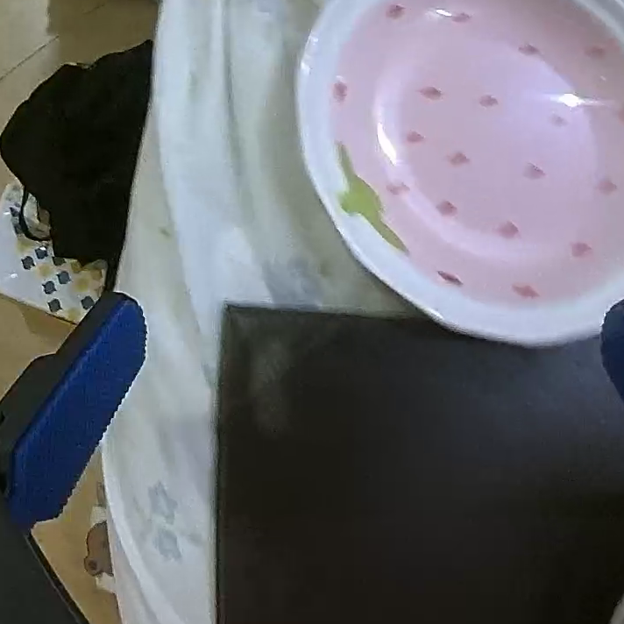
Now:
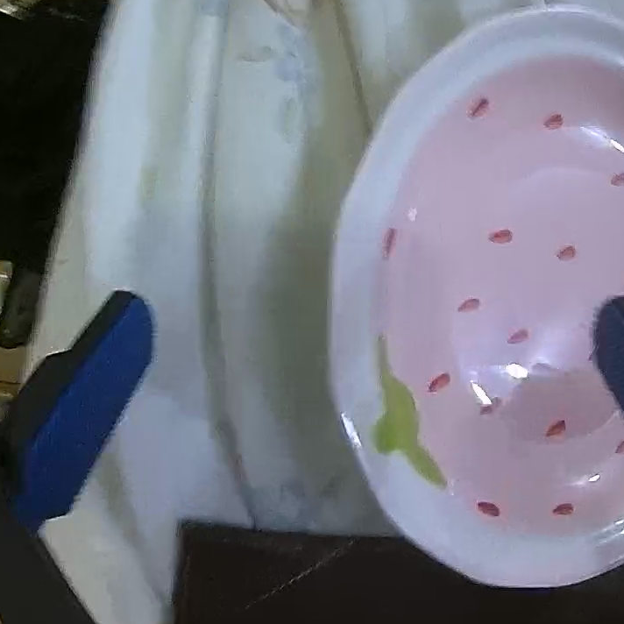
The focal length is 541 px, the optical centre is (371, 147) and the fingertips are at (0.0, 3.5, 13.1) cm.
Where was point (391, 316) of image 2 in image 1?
[348, 138]
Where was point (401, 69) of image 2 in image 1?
out of view
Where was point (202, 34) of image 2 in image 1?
out of view
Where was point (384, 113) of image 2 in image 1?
[320, 17]
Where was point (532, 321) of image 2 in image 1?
[469, 149]
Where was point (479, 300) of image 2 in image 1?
[421, 135]
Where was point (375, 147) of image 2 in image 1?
[319, 34]
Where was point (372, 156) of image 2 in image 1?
[317, 39]
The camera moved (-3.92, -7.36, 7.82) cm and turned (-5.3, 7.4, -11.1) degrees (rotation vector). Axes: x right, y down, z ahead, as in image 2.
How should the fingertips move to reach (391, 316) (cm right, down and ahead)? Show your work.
Same point in image 1: (348, 138)
Lens distortion: small
With the camera's turn undone = (348, 138) rotated by (5.3, -7.4, 11.1) degrees = (284, 76)
Parallax in y = 76 - 316 = -240 px
Pixels from centre = 76 - 147 = -71 px
Depth = (focal length * move down - pixels from centre * move ahead) / parallax = (541 * (-7.36) - (-71) * 7.82) / (-240) = (-3981.76 - (-555.22)) / (-240) = -3426.54 / (-240) = 14.3 cm
Right of the camera: about 0.5 cm
Down from the camera: about 4.6 cm
From the fingertips = (right, down, depth) - fingertips = (0.5, 4.6, 14.3) - (0.0, 3.5, 13.1) = (0.5, 1.1, 1.2) cm
Between the fingers? maybe
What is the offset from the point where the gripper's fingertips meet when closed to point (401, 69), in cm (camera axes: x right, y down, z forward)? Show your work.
Same point in image 1: out of view, so can't triangulate
Depth: about 15.6 cm
Right of the camera = (x - centre x) * depth / focal length = (401 - 371) * 15.6 / 541 = 0.9 cm
Down from the camera = (y - centre y) * depth / focal length = (69 - 147) * 15.6 / 541 = -2.2 cm
From the fingertips = (right, down, depth) - fingertips = (0.9, -2.2, 15.6) - (0.0, 3.5, 13.1) = (0.9, -5.7, 2.5) cm
Between the fingers? no
